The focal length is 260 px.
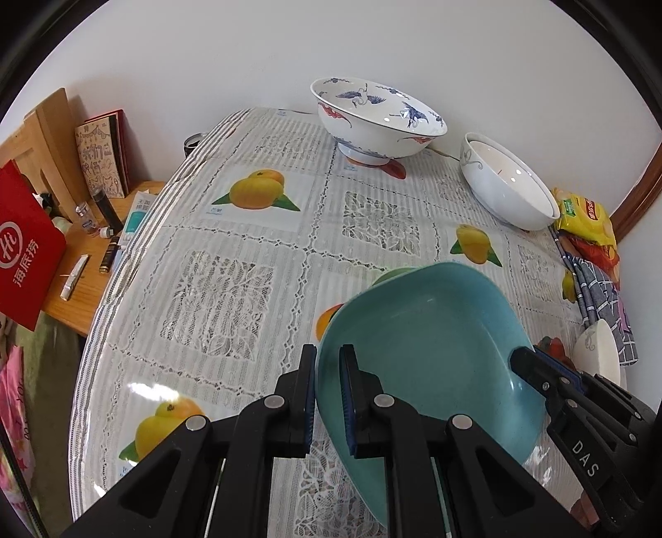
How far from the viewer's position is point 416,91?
0.304 metres

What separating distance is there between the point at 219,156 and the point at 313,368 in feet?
0.935

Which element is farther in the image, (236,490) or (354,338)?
(354,338)

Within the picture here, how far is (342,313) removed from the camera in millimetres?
122

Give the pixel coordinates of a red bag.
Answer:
(25, 253)

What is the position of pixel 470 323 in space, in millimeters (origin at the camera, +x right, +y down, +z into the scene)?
(96, 23, 149)

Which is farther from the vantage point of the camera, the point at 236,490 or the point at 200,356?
the point at 200,356

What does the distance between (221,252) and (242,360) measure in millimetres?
94

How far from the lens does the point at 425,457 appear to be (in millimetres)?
52

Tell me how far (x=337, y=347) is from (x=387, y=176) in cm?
25.5

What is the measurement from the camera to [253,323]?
179 mm

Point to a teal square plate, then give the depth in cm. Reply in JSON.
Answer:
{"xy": [430, 347], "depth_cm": 14.1}

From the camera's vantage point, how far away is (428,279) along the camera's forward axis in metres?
0.143

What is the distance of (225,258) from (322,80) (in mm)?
276

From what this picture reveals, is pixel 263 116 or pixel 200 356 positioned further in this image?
pixel 263 116

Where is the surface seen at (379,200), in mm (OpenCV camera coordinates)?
(59, -98, 269)

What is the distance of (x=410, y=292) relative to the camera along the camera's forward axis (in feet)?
0.468

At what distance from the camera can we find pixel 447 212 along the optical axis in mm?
284

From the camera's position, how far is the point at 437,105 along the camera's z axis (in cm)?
31.8
